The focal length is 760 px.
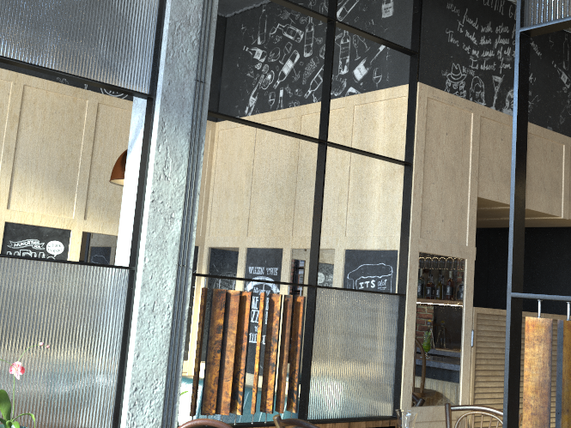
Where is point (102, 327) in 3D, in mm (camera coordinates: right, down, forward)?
(-670, 415, 2765)

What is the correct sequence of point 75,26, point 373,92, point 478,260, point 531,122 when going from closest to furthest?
point 75,26
point 373,92
point 531,122
point 478,260

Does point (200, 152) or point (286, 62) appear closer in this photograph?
point (200, 152)

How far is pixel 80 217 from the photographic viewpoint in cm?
457

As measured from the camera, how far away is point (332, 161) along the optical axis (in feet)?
14.4

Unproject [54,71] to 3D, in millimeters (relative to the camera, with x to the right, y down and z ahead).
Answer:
(-819, -505, 2614)

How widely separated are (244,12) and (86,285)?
306 cm

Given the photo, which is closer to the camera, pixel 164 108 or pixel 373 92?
pixel 164 108

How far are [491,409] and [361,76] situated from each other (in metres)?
1.89

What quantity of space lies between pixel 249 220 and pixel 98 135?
111cm

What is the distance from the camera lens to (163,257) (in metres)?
2.87

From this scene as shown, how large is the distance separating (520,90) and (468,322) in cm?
245

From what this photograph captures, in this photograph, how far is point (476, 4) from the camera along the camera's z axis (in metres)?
4.37

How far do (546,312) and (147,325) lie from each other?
458 cm

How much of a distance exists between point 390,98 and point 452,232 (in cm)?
80

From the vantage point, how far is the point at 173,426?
2.88 m

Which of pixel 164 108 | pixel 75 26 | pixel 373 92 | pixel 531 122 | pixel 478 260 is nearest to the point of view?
pixel 75 26

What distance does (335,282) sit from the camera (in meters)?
4.23

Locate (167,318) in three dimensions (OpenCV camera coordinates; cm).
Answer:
(-45, 40, 287)

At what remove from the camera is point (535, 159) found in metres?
4.70

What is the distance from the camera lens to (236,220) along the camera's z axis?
4.97 metres

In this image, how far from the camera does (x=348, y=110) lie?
432 cm

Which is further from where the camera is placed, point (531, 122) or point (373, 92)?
point (531, 122)
